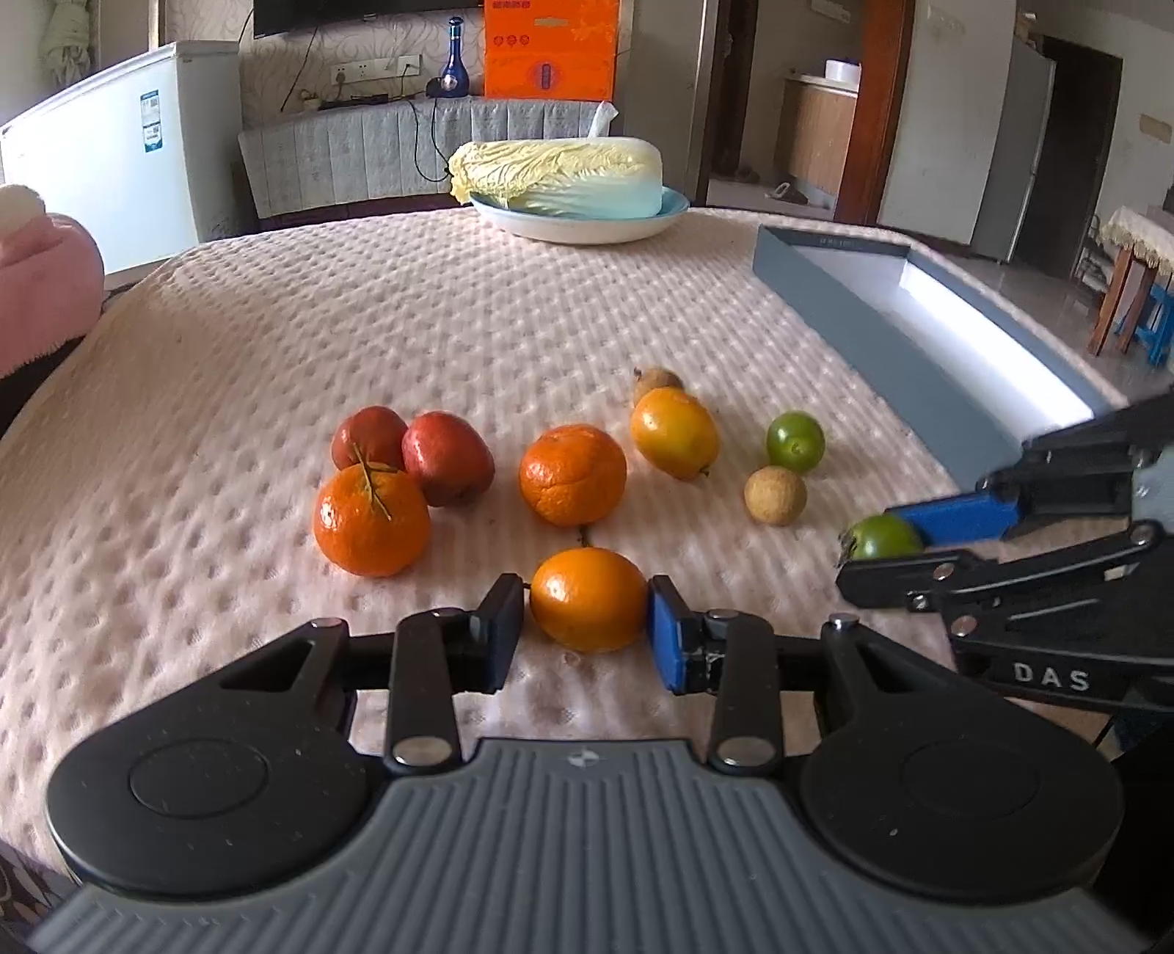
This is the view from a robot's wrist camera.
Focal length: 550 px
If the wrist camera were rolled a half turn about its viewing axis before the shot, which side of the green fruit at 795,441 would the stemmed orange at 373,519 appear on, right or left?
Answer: right
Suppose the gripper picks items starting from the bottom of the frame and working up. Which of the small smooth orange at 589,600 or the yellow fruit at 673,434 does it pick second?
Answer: the yellow fruit
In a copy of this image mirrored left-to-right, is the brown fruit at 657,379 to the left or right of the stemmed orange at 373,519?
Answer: left
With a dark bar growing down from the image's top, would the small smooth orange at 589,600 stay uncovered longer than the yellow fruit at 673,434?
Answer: yes
